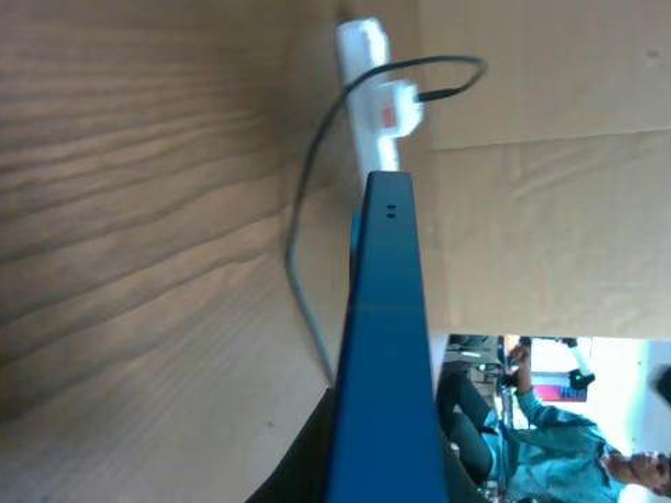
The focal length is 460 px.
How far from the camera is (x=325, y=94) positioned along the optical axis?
388 mm

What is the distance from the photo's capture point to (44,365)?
6.19 inches

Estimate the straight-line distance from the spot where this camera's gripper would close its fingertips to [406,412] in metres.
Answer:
0.031

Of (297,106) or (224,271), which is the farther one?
(297,106)

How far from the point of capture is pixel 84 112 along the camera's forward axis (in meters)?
0.176

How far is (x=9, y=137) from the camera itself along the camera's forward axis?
0.494 feet

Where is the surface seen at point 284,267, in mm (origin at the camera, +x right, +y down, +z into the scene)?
(-33, 11, 310)

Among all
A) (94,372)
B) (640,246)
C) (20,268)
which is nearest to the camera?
(20,268)

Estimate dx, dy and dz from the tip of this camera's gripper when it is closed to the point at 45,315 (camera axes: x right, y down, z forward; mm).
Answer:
(-103, -13, 64)

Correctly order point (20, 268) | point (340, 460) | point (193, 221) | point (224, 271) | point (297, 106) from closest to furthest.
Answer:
1. point (340, 460)
2. point (20, 268)
3. point (193, 221)
4. point (224, 271)
5. point (297, 106)

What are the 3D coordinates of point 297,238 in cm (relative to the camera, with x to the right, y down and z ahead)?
(-2.7, -1.0, 33.0)

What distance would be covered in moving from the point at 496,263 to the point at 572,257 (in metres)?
0.142

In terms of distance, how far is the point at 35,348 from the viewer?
0.155m

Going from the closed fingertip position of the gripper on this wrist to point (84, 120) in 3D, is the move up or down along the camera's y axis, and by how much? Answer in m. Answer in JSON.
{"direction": "up", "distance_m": 0.082}

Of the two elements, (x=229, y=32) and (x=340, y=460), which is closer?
(x=340, y=460)

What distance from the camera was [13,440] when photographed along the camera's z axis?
5.82 inches

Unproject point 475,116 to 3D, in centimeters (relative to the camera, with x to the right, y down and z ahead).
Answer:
(25.5, -24.4, 80.1)

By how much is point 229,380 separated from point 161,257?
81mm

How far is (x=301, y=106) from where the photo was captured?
344mm

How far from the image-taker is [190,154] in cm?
22.9

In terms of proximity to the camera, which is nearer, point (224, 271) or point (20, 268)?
point (20, 268)

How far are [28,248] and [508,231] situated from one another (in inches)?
32.62

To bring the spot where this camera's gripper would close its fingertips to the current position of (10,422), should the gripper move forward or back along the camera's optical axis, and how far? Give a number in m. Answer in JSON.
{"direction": "forward", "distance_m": 0.052}

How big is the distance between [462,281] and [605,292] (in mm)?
278

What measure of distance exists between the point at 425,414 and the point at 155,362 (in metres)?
0.165

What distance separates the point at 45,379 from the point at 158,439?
0.062 metres

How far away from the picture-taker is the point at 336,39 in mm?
418
